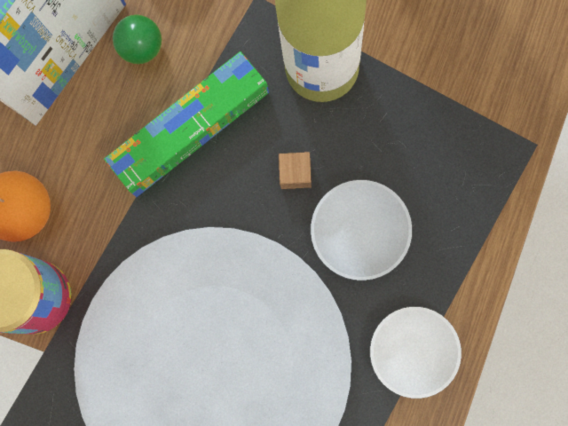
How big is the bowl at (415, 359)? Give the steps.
Physical span ≈ 8.5 cm
Edge pixels: (415, 307), (415, 398)
Span in the image = 398 - 307 = 91 px
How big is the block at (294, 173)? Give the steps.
Physical span ≈ 3.4 cm
Edge pixels: (294, 152), (295, 187)
Span in the image = √((295 - 294)² + (187 - 152)²) = 35 px
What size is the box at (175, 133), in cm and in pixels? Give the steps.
Physical span ≈ 17.1 cm
Edge pixels: (119, 178), (255, 71)
Span in the image = √((255 - 119)² + (178 - 71)²) = 173 px
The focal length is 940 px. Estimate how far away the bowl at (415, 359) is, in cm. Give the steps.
Distance from the camera = focal length × physical span / span in the image = 940 × 8.5 / 91 = 87.8 cm
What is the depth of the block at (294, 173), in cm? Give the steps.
Distance from the camera = focal length × physical span / span in the image = 940 × 3.4 / 35 = 91.3 cm
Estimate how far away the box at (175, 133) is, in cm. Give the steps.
Distance from the camera = focal length × physical span / span in the image = 940 × 17.1 / 173 = 92.9 cm
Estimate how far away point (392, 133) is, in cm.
94.8
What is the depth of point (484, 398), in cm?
168.6
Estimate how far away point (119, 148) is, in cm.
91.9
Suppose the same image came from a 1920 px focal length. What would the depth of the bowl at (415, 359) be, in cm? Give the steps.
Distance from the camera = focal length × physical span / span in the image = 1920 × 8.5 / 91 = 179.3 cm
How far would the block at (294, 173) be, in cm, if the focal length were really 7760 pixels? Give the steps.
Distance from the camera = focal length × physical span / span in the image = 7760 × 3.4 / 35 = 753.8 cm
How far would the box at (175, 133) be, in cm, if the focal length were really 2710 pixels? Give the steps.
Distance from the camera = focal length × physical span / span in the image = 2710 × 17.1 / 173 = 267.9 cm
